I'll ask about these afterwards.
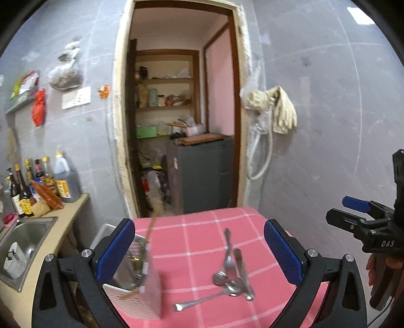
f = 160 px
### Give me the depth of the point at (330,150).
18.9 inches

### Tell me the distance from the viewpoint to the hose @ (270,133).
29.0 inches

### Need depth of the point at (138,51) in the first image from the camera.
53.6 inches

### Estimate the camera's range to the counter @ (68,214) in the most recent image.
18.7 inches

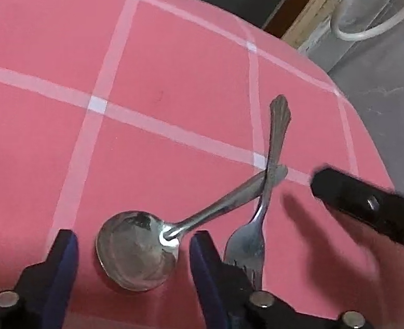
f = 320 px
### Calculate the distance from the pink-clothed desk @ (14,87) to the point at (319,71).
10.9 inches

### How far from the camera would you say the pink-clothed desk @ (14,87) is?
5.4 inches

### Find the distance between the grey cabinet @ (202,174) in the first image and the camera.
49.8 inches

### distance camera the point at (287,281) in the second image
6.3 inches

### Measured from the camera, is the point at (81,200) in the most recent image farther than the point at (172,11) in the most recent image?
No

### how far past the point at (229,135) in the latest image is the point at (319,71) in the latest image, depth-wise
4.3 inches

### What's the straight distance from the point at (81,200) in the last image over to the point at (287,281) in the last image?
4.5 inches

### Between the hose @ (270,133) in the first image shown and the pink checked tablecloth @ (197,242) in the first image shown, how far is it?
25.5 inches

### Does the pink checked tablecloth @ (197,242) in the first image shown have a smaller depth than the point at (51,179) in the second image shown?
No

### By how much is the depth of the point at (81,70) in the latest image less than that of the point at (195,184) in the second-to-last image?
43.7 inches

